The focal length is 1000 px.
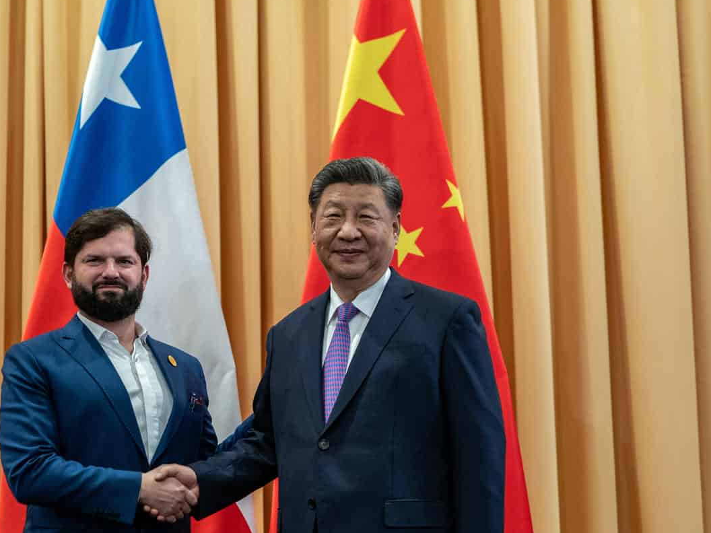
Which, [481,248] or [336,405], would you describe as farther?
[481,248]

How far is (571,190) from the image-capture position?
11.0 ft

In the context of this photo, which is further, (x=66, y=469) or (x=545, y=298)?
(x=545, y=298)

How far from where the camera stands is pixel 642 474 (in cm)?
317

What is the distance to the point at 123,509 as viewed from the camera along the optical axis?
188 centimetres

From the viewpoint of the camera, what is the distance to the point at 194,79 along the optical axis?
3.21 meters

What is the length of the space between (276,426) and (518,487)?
0.89 metres

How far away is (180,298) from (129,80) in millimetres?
660

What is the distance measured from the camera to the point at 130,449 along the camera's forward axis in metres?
2.01

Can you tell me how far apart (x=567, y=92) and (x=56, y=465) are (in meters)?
2.21

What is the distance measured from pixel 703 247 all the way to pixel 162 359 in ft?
6.54

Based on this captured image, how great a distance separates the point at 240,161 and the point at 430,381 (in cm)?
153

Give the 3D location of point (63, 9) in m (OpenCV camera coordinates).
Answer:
(-0.96, -0.85, 3.26)

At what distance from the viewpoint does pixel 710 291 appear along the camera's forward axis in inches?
132

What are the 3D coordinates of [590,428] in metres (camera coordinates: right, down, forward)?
(0.73, 0.51, 3.17)

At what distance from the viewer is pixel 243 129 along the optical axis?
3.24 m

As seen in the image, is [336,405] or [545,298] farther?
[545,298]

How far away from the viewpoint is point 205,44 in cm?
323

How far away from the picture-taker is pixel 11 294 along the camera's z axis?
3155 millimetres

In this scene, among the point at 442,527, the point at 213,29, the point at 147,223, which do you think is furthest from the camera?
the point at 213,29

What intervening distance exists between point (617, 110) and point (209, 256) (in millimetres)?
1445

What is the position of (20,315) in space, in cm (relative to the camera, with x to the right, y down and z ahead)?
(-108, 16, 315)

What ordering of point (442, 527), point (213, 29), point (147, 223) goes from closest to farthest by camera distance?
point (442, 527) < point (147, 223) < point (213, 29)
